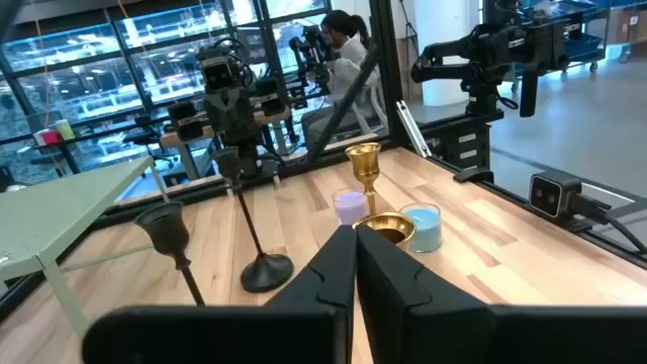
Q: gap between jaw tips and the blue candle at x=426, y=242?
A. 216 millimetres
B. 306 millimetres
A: B
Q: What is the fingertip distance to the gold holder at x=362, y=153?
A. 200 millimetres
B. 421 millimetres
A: A
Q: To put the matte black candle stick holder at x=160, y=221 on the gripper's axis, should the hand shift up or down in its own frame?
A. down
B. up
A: A
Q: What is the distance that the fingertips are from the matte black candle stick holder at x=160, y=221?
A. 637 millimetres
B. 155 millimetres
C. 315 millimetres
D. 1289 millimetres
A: B
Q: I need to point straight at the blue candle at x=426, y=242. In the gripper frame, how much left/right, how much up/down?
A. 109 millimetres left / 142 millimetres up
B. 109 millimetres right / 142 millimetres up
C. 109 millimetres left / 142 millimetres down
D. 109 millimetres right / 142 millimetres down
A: D
